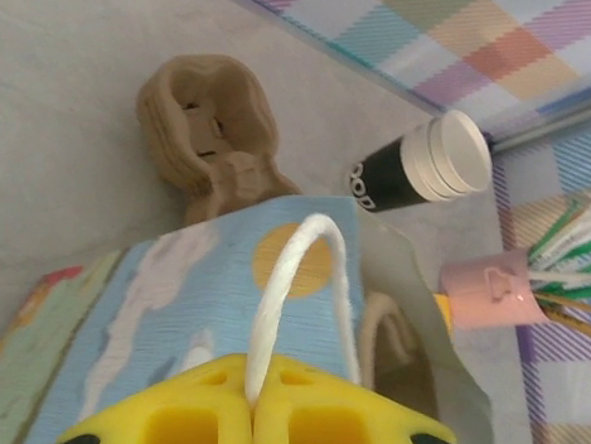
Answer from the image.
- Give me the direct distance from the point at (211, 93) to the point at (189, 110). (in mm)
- 25 mm
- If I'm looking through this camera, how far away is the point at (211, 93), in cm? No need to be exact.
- 43 cm
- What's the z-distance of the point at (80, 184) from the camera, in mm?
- 382 mm
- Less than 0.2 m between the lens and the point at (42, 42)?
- no
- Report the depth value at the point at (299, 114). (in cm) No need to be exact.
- 58 cm
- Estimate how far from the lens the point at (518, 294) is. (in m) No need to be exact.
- 0.60 m
